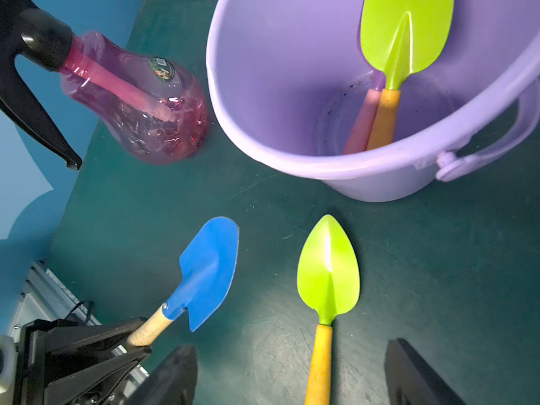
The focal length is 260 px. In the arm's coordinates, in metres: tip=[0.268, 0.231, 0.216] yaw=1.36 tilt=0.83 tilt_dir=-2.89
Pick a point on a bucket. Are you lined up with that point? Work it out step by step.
Bucket: at (287, 67)
Where the gripper would land if lowered vertically: (369, 317)
Error right in the picture ≈ -0.048 m
Error up in the picture ≈ 0.227 m
Picture right, in the arm's axes = (cos(yaw), sin(yaw)) = (cos(1.36), sin(1.36)) = (0.209, 0.978)
Picture up, in the arm's axes = (-sin(yaw), cos(yaw)) = (-0.978, 0.209)
Move = error right * picture right + error up * picture up = -0.048 * (0.209, 0.978) + 0.227 * (-0.978, 0.209) = (-0.232, 0.000) m
Goal = tip + move = (0.268, 0.231) + (-0.232, 0.000) = (0.036, 0.231) m
Length of the move = sqrt((-0.232)^2 + 0.000^2) = 0.232 m
Lined up (within 0.02 m)? 0.232 >= 0.02, so no
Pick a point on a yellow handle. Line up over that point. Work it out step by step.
Yellow handle: at (318, 388)
Where the gripper would land if lowered vertically: (369, 317)
Error right in the picture ≈ -0.051 m
Error up in the picture ≈ -0.063 m
Picture right, in the arm's axes = (cos(yaw), sin(yaw)) = (cos(1.36), sin(1.36)) = (0.209, 0.978)
Picture up, in the arm's axes = (-sin(yaw), cos(yaw)) = (-0.978, 0.209)
Move = error right * picture right + error up * picture up = -0.051 * (0.209, 0.978) + (-0.063) * (-0.978, 0.209) = (0.051, -0.063) m
Goal = tip + move = (0.268, 0.231) + (0.051, -0.063) = (0.319, 0.168) m
Length of the move = sqrt(0.051^2 + (-0.063)^2) = 0.081 m
Lined up before moving (within 0.02 m)? 0.081 >= 0.02, so no
